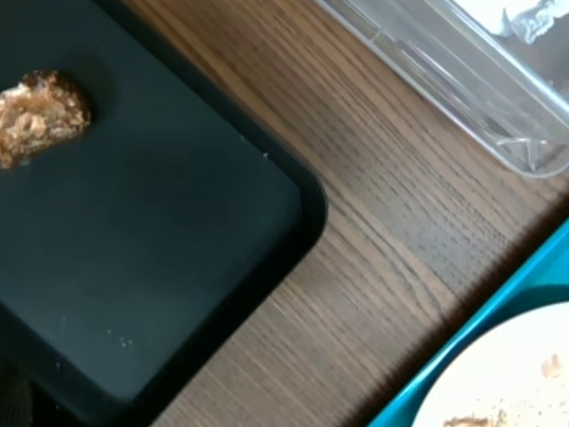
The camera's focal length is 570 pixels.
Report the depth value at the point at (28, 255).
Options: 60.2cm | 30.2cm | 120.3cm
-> 30.2cm
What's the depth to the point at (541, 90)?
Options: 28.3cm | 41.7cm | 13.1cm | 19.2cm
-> 19.2cm
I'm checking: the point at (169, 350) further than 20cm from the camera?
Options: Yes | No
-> Yes
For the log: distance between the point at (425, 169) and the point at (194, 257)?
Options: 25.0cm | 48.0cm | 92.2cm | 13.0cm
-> 13.0cm
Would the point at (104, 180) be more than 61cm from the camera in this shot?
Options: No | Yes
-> No
